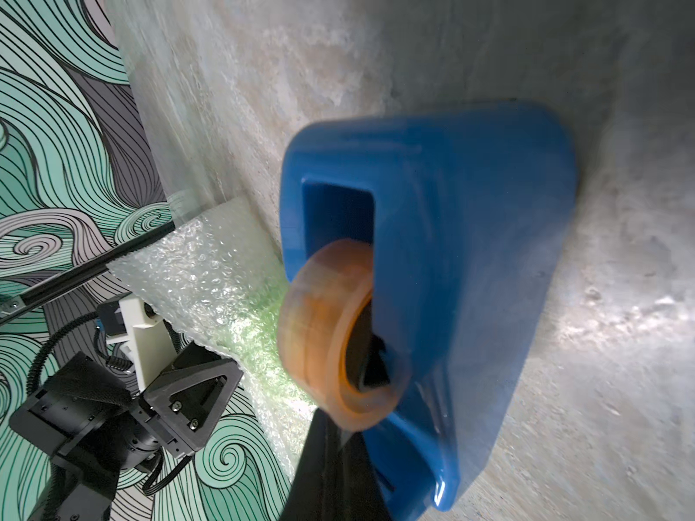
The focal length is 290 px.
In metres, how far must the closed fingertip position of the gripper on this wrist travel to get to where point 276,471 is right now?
0.806

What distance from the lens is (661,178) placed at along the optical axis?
0.066 meters

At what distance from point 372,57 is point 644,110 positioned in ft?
0.237

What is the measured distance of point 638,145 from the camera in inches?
2.61

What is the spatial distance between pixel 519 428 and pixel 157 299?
23.3 centimetres

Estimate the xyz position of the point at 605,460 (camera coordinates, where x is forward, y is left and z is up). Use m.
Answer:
(0.111, -0.091, -0.067)

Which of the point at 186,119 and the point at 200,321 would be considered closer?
the point at 200,321

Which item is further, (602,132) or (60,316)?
(60,316)

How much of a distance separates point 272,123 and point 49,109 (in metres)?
0.406

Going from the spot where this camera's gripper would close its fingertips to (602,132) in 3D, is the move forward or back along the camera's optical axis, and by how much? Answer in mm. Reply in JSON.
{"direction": "back", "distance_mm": 26}

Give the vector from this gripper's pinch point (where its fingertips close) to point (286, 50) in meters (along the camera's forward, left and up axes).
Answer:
(0.028, 0.021, 0.134)

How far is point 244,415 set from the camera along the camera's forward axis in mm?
740

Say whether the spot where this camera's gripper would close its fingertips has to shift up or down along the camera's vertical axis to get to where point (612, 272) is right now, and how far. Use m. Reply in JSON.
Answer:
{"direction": "up", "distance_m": 0.047}

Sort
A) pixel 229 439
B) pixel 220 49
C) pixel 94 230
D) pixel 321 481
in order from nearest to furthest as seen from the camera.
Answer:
pixel 321 481
pixel 220 49
pixel 94 230
pixel 229 439

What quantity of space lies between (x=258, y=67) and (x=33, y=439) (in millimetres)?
361

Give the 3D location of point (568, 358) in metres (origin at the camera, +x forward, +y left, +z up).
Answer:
(0.101, -0.072, -0.030)

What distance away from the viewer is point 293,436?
0.240m

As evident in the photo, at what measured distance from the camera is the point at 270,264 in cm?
22.2

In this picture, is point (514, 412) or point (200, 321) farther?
point (200, 321)

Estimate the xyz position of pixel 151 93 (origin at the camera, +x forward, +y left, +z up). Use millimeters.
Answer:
(296, 209, 165)

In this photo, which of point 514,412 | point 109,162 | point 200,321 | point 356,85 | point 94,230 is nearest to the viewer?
point 356,85

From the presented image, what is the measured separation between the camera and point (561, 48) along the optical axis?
0.067 meters

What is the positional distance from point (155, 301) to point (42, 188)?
0.416 meters

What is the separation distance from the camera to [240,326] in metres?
0.210

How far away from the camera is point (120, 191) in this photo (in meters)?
0.533

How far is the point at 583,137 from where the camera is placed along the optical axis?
0.072 metres

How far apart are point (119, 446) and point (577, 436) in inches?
14.55
